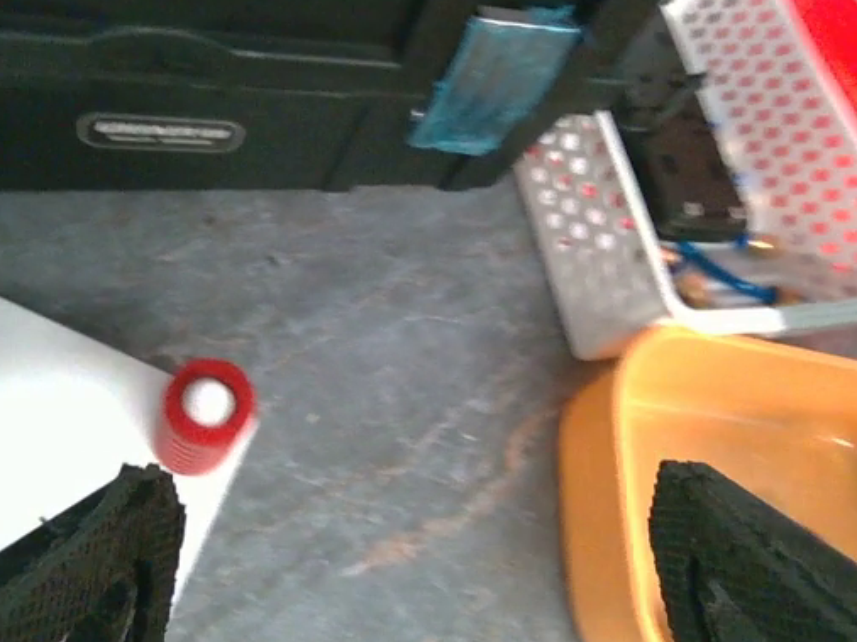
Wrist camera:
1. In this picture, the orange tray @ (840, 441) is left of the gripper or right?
Right, as far as I can tell.
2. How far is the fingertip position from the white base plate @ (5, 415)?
I'd put it at 8.2 inches.
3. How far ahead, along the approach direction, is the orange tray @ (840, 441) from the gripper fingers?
Approx. 10.0 inches.
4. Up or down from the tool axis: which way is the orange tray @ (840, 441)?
It's down.
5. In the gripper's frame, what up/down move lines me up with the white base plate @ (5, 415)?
You'd move 2.8 inches down.
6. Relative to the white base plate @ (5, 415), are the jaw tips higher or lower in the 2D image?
In the 2D image, the jaw tips appear lower than the white base plate @ (5, 415).
